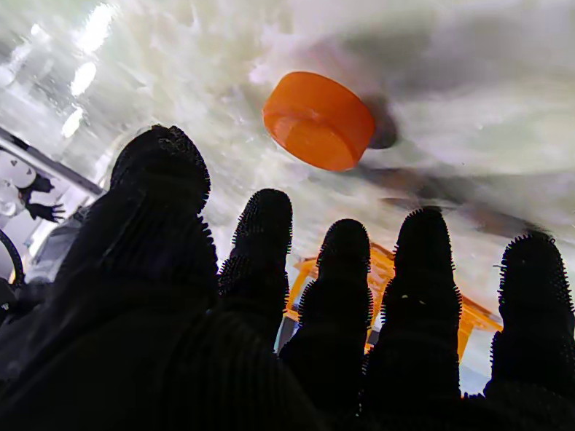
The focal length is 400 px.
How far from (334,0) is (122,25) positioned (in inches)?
3.88

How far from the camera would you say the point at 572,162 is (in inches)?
3.67

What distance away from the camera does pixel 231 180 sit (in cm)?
26.6

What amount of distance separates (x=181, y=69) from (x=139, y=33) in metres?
0.019

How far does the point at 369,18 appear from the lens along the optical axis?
0.282ft

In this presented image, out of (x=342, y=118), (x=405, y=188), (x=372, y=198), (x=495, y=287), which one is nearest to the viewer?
(x=342, y=118)

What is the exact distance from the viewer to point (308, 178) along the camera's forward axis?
0.633ft

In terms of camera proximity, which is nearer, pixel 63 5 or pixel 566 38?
pixel 566 38

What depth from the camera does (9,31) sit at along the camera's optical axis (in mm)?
226

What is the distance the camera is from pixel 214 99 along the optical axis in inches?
6.51

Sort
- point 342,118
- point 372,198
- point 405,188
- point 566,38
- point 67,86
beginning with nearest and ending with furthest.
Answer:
1. point 566,38
2. point 342,118
3. point 405,188
4. point 372,198
5. point 67,86

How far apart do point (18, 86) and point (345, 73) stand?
1.133ft

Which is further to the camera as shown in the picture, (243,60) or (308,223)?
(308,223)

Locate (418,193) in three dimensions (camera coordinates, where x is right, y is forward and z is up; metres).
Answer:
(0.050, 0.148, 0.009)

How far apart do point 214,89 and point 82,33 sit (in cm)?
6.9

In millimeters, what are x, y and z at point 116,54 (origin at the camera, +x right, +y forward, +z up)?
(-75, 178, 71)

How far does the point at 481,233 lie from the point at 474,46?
0.299 ft

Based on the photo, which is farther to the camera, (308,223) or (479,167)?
(308,223)

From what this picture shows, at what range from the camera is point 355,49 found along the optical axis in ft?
0.319

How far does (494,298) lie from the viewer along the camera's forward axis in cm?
21.1

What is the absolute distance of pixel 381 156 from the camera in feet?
0.451

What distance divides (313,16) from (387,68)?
22 mm

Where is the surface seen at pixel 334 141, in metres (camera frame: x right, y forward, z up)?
(0.014, 0.118, 0.022)
